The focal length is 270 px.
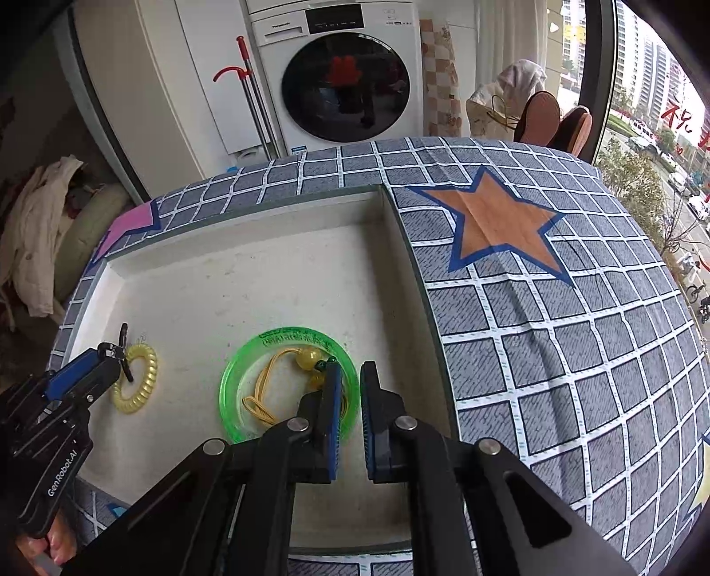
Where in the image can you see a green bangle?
(266, 341)

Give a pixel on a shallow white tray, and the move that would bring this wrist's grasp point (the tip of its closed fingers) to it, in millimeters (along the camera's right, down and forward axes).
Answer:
(391, 216), offset (29, -95, 47)

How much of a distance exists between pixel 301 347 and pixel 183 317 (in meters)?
0.107

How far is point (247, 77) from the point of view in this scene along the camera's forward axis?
599 mm

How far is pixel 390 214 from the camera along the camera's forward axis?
0.176 m

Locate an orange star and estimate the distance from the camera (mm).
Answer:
[492,222], 200 mm

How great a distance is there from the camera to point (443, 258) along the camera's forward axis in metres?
0.184

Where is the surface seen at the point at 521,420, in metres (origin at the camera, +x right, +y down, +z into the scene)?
(0.094, 0.064, 0.116)

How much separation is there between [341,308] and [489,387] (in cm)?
10.0

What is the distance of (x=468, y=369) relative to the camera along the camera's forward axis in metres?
0.139

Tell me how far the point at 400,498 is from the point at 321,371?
0.256ft

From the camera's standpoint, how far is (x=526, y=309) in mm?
151

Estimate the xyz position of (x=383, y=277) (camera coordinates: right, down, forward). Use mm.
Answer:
(24, -17, 179)

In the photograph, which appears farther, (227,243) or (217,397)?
(227,243)

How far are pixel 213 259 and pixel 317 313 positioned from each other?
11.5 centimetres

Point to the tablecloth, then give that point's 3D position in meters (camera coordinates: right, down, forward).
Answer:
[554,332], at (0.135, 0.020, 0.139)

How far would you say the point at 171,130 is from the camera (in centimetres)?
61.9

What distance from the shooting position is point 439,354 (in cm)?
11.3

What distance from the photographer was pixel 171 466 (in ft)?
0.394

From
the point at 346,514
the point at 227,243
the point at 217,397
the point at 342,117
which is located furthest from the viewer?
the point at 342,117

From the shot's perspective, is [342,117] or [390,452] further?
[342,117]

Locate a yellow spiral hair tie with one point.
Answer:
(142, 377)

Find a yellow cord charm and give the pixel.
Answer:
(308,359)
